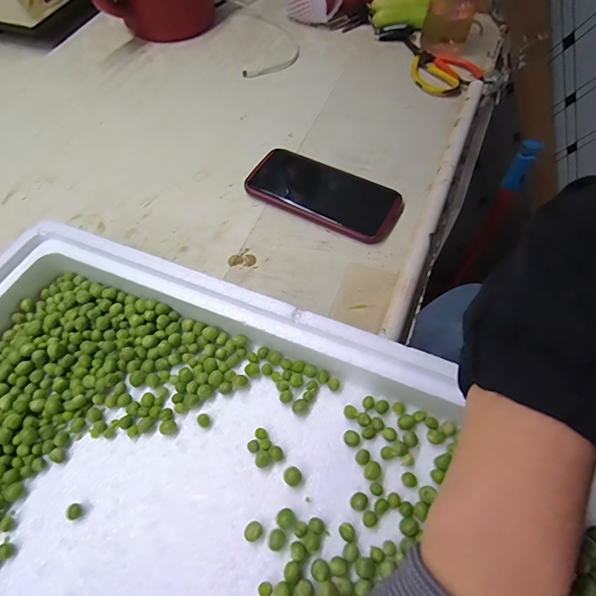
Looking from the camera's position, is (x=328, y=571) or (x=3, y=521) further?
(x=3, y=521)

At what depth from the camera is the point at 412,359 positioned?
27.4 centimetres

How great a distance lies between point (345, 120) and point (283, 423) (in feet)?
1.421

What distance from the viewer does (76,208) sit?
0.465m

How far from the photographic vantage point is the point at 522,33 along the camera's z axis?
2.367ft

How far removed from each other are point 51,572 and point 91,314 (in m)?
0.183

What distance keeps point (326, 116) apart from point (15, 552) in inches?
22.09

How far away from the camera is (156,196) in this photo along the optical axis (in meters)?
0.475

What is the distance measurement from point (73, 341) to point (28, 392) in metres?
0.050

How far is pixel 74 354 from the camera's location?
0.335 meters

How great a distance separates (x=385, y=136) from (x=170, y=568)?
1.679 ft

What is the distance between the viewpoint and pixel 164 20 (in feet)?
2.175

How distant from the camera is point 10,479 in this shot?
11.08 inches

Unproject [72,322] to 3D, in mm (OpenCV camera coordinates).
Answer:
(-194, 21, 344)

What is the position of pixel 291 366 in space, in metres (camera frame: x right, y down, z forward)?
(-0.005, 0.054, 0.317)

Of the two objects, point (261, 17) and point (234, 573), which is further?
point (261, 17)

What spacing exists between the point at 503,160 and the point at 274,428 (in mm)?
999

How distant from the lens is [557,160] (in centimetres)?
93.8

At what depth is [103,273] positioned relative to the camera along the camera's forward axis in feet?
1.162

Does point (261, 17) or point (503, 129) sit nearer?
point (261, 17)

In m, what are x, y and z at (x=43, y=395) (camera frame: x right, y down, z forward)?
(-0.201, 0.077, 0.317)

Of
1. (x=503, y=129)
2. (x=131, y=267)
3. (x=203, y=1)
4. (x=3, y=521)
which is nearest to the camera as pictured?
(x=3, y=521)

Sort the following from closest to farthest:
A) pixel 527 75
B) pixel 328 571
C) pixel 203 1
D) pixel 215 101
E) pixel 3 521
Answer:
pixel 328 571, pixel 3 521, pixel 215 101, pixel 203 1, pixel 527 75
